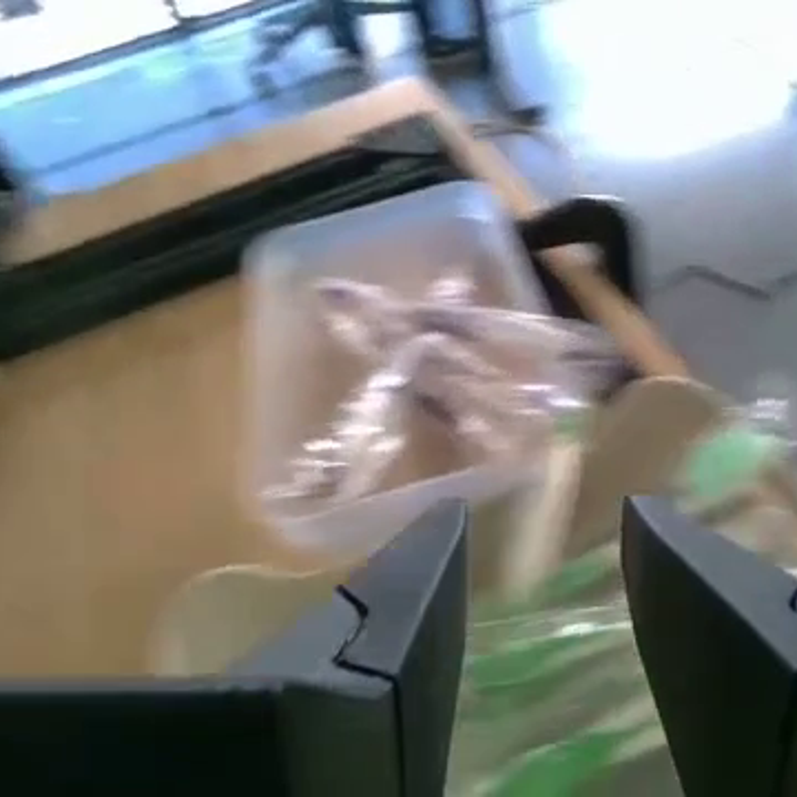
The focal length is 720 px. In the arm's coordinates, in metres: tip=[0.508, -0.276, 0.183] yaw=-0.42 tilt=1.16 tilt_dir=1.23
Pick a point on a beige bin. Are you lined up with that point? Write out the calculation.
Beige bin: pixel (240, 601)
Spot straight below the gripper: (602, 767)
Error right in the image ≈ -0.109 m
Error up in the image ≈ 0.053 m
Image right, in the arm's axes = (cos(yaw), sin(yaw)) = (cos(-0.42), sin(-0.42)) = (0.913, -0.408)
Image up, in the arm's axes = (-sin(yaw), cos(yaw)) = (0.408, 0.913)
Move = error right × image right + error up × image up = -0.109 × (0.913, -0.408) + 0.053 × (0.408, 0.913) = (-0.078, 0.093) m
New position = tip + move = (0.508, -0.276) + (-0.078, 0.093) = (0.430, -0.183) m
Length of the move = √((-0.078)² + 0.093²) = 0.121 m
Lined up (within 0.02 m)? 0.121 ≥ 0.02, so no
